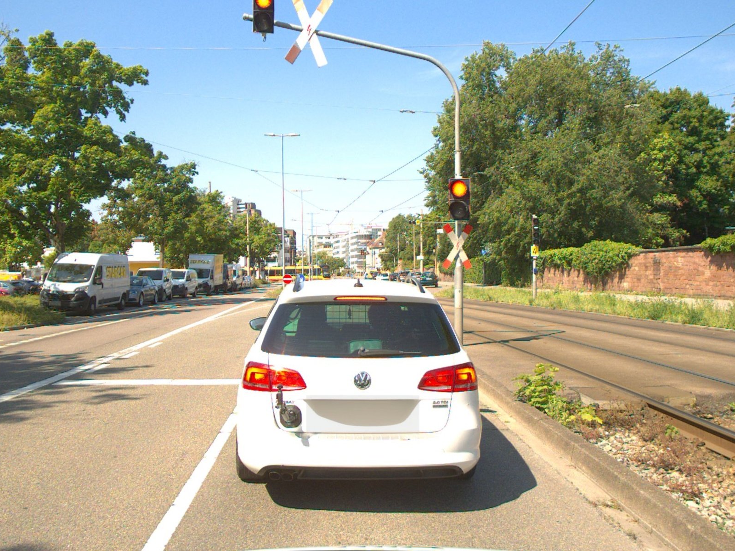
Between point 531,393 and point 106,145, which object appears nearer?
point 531,393

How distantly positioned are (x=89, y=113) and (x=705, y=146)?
2605 inches

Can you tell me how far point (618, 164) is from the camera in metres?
52.8

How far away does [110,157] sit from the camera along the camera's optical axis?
3168cm

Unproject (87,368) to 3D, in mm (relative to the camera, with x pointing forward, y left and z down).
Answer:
(11806, 4501, 1424)

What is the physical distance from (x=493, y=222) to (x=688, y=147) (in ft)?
122

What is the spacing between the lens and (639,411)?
774cm

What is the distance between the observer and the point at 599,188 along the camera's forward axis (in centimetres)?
4980

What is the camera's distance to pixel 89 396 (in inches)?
353

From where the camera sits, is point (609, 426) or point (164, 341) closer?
point (609, 426)

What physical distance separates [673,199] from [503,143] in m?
27.2

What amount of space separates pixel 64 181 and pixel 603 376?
86.7ft

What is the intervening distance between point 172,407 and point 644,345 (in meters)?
8.71

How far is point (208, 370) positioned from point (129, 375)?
1210 millimetres

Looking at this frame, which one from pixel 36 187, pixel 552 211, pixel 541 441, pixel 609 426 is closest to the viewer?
pixel 541 441

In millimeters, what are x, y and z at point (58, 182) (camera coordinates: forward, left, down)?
(32249, 13603, -3929)

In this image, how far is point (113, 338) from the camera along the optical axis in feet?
57.7

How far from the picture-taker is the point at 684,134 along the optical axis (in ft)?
260

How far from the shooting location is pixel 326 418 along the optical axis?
174 inches

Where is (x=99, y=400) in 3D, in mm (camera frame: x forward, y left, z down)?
(8730, 3185, 1417)

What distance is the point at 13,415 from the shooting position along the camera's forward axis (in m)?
7.79

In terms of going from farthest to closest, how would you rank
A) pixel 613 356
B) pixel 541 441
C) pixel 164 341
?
pixel 164 341
pixel 613 356
pixel 541 441
